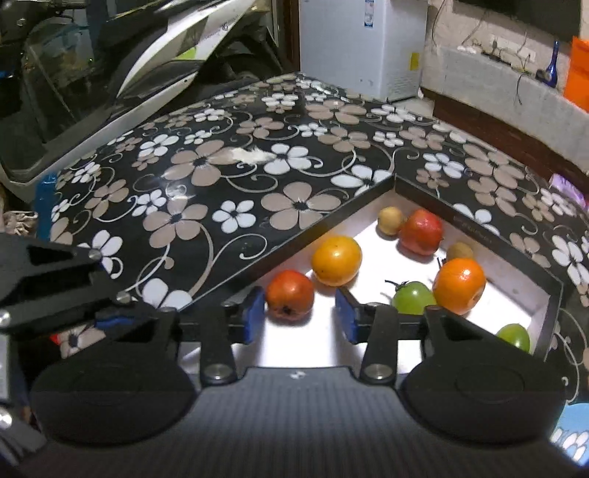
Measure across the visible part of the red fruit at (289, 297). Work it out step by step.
Physical size ≈ 3.4 cm
Edge pixels: (289, 269), (289, 323)
Size in the image = 323 - 269 = 54 px
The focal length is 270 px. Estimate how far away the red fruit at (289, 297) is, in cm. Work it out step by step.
Depth = focal length * physical size / size in the image = 270 * 3.4 / 54 = 17.0 cm
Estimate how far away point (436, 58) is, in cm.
156.1
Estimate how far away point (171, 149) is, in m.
0.36
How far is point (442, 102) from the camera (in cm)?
144.0
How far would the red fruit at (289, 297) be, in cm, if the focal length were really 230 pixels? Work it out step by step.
Depth = focal length * physical size / size in the image = 230 * 3.4 / 54 = 14.5 cm
